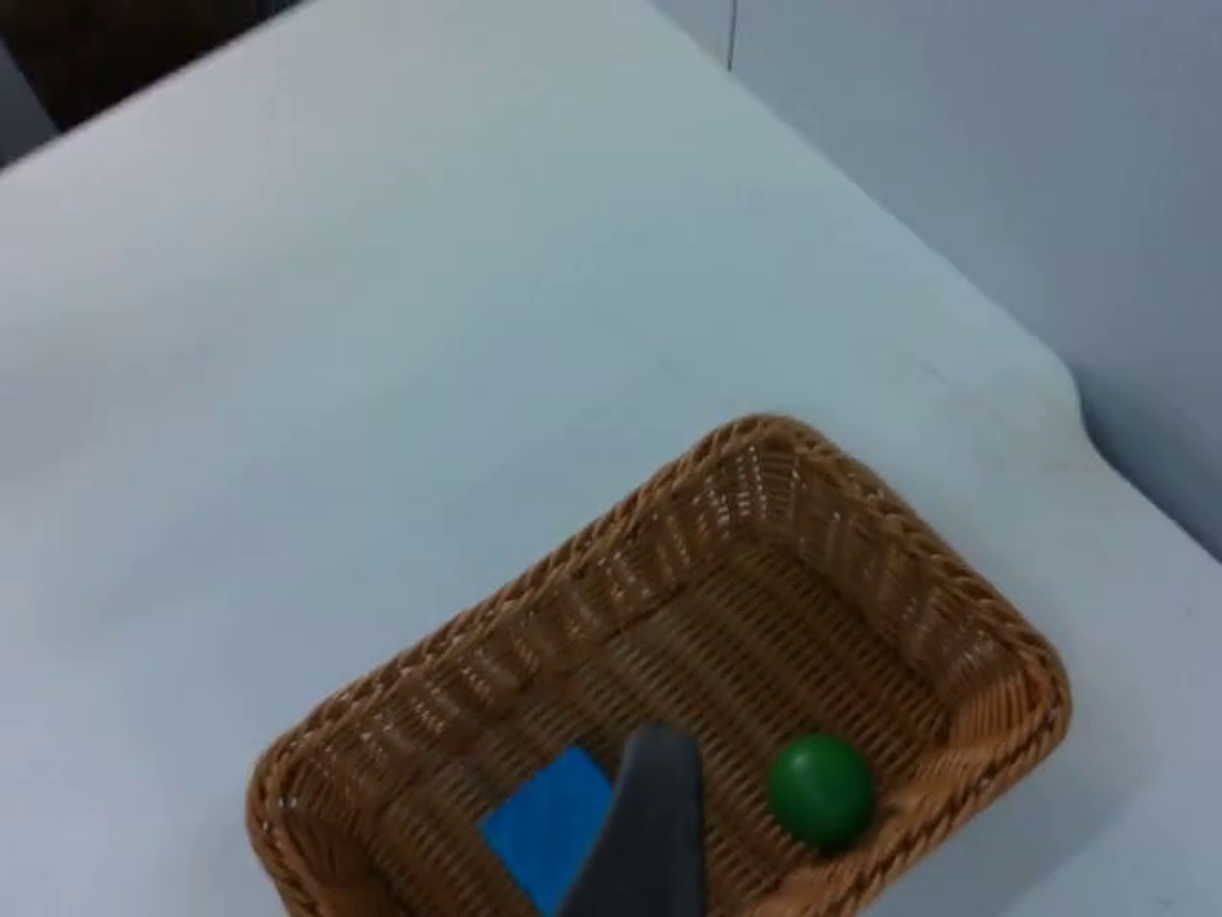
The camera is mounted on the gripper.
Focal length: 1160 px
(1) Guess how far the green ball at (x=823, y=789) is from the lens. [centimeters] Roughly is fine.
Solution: 46
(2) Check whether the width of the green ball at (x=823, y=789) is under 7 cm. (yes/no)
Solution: Yes.
